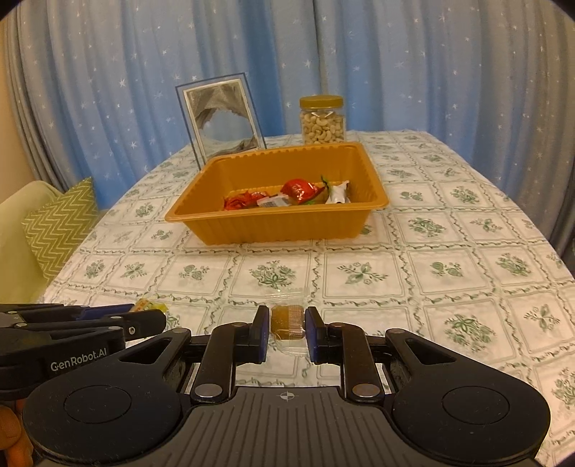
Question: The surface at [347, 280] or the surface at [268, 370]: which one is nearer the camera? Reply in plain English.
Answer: From the camera's viewpoint, the closer of the surface at [347, 280] and the surface at [268, 370] is the surface at [268, 370].

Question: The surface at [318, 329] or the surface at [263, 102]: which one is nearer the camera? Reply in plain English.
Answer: From the camera's viewpoint, the closer of the surface at [318, 329] and the surface at [263, 102] is the surface at [318, 329].

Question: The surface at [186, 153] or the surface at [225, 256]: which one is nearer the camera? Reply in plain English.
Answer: From the camera's viewpoint, the closer of the surface at [186, 153] and the surface at [225, 256] is the surface at [225, 256].

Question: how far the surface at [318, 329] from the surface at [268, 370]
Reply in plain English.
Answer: Measured point to point, the surface at [318, 329] and the surface at [268, 370] are 0.136 metres apart.

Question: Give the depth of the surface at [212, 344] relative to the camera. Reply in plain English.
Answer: From the viewpoint of this photo, the surface at [212, 344] is 0.078 metres away.

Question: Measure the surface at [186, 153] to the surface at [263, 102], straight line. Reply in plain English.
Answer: The distance from the surface at [186, 153] to the surface at [263, 102] is 0.304 metres.

